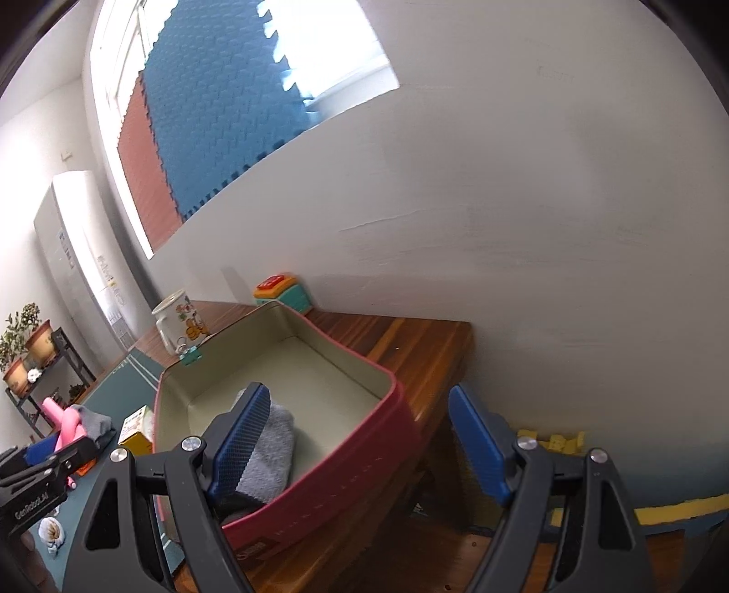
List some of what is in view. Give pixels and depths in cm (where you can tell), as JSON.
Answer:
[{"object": "grey sock", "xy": [269, 449], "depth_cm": 16.1}, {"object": "yellow box", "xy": [137, 427], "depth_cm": 21.2}, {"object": "pink tube", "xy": [66, 424]}]

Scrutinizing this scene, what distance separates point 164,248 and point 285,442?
908mm

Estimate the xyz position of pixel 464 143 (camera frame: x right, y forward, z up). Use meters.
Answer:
(0.076, 0.163, 0.120)

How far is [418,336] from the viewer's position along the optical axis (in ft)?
0.878

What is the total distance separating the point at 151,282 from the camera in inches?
51.19

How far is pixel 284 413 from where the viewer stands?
0.583ft

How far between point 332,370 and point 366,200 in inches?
6.51

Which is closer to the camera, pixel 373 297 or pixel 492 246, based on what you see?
pixel 492 246

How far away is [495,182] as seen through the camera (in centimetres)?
16.8

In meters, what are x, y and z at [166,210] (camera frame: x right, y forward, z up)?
(-0.568, 0.652, 0.296)

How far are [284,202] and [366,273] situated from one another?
0.133 meters

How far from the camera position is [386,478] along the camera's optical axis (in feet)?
0.510

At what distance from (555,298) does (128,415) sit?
60.2 centimetres

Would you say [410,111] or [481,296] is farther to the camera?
[481,296]

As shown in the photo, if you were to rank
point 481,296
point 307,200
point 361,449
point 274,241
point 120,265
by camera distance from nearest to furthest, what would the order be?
point 361,449
point 481,296
point 307,200
point 274,241
point 120,265

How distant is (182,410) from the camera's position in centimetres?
26.4

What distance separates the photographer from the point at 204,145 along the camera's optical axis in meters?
0.396

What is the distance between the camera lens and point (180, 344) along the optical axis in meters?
0.440
